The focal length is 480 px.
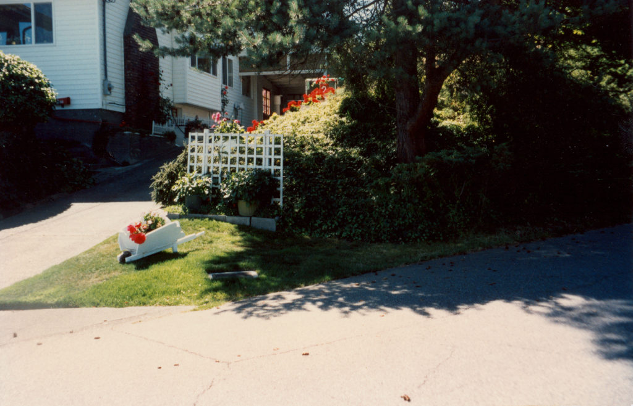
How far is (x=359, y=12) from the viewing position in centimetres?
888

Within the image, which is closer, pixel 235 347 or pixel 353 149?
pixel 235 347

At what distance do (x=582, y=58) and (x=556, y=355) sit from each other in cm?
855

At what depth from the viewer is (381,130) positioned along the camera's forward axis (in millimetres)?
11359

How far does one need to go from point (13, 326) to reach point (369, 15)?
301 inches

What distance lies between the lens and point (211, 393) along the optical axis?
3.29m

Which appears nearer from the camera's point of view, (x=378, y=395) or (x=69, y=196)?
(x=378, y=395)

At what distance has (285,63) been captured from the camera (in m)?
9.05

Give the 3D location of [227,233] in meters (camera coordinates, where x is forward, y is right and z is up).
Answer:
(8.64, -1.60, -0.55)

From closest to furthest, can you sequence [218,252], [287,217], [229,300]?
1. [229,300]
2. [218,252]
3. [287,217]

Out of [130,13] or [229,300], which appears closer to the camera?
[229,300]

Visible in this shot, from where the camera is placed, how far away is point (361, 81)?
1121cm

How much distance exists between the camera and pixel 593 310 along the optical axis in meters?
4.59

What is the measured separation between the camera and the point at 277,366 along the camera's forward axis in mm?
3701

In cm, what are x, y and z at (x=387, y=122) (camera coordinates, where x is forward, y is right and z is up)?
(1159, 172, 195)

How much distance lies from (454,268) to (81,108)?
1308 centimetres

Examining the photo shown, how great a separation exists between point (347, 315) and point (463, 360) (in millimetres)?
1472

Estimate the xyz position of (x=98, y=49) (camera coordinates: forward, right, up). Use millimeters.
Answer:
(14906, -6761, 4786)

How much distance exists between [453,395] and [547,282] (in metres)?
3.08

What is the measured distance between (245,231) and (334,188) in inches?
79.2

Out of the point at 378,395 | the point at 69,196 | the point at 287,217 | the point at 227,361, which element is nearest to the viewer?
the point at 378,395

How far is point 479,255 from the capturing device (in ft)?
24.0

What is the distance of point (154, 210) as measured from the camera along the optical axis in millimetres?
9766
